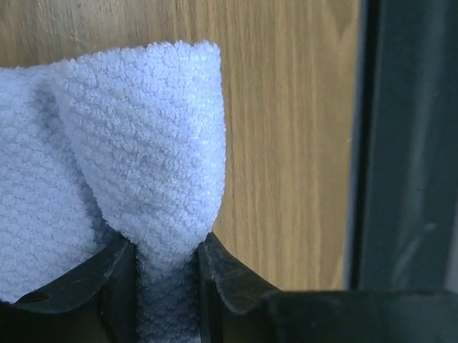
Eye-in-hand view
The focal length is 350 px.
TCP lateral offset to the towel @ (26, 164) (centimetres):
left 4.7
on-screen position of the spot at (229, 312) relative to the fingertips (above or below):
below
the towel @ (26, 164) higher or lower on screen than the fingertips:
higher
